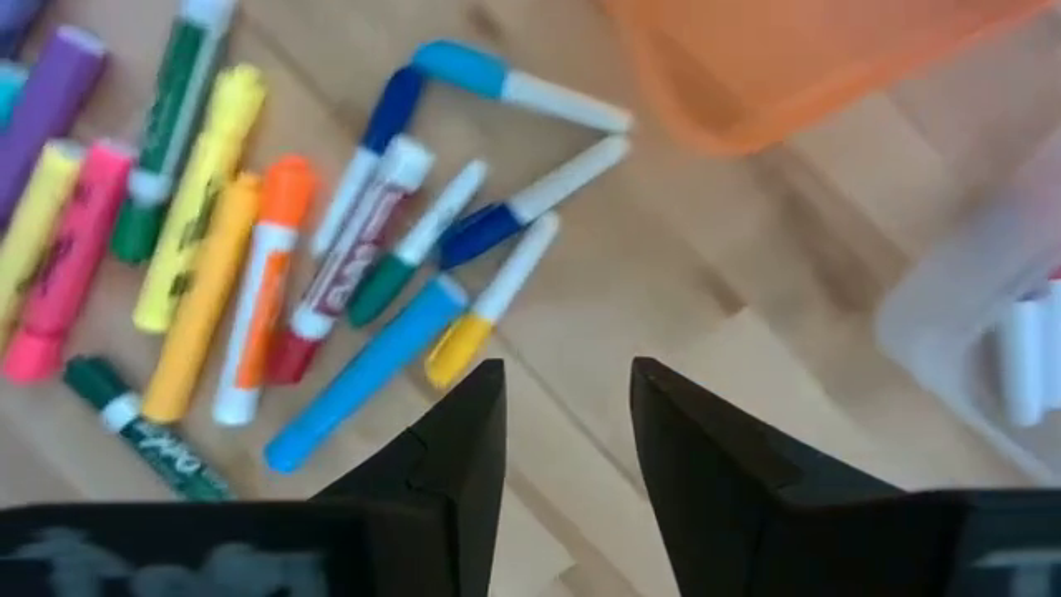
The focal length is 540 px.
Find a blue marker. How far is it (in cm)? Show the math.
Position in the image: (362, 398)
Edge pixels: (350, 361), (378, 389)
Apparent span = sqrt((378 - 350)^2 + (389 - 361)^2) = 40 px
Real span ≈ 1.7 cm
Depth = focal length * real span / apparent span = 540 * 1.7 / 40 = 22.9 cm
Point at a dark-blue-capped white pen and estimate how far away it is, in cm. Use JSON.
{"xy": [534, 198], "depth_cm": 21.6}
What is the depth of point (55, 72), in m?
0.224
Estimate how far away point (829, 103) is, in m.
0.202
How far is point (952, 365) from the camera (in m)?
0.211
